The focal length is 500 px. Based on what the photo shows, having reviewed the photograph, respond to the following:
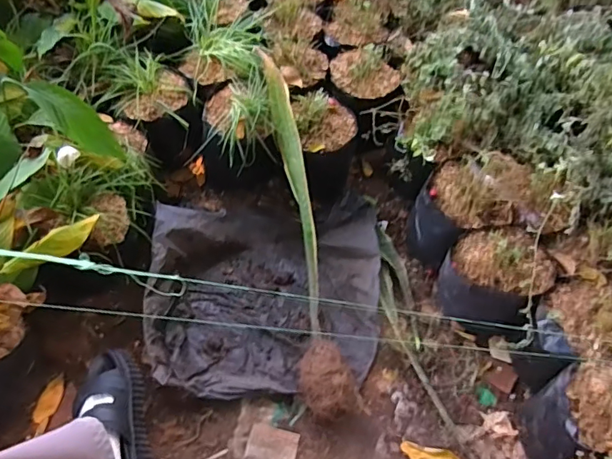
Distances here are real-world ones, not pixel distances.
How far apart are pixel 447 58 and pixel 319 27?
1.027 feet

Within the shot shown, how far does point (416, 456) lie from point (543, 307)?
303mm

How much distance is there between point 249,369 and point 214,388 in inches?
2.85

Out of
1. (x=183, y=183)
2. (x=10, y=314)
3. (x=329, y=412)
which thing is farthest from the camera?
(x=183, y=183)

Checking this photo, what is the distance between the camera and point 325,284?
0.965m

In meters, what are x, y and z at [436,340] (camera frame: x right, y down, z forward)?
(0.231, 0.199, 0.911)

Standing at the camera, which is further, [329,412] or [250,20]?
[250,20]

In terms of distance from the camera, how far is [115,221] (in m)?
0.810

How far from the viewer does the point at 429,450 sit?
0.791 m

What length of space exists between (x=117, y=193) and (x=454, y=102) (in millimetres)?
595

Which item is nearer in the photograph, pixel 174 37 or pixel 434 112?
pixel 434 112

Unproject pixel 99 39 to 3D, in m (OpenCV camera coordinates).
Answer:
(-0.404, -0.373, 0.944)

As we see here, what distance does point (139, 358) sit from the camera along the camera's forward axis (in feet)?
2.795

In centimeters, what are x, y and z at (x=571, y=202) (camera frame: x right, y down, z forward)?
(42.1, -4.3, 82.9)

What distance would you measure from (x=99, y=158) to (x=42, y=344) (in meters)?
0.326

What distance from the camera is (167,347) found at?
0.821 m

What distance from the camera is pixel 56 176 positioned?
782 millimetres

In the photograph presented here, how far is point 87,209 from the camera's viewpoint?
0.804 meters

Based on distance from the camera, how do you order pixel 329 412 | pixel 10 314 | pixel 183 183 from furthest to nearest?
pixel 183 183 → pixel 329 412 → pixel 10 314

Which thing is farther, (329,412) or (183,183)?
(183,183)

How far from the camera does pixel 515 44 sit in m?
0.946

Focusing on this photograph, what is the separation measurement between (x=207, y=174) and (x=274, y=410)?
497 millimetres

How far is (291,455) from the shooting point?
0.777 m
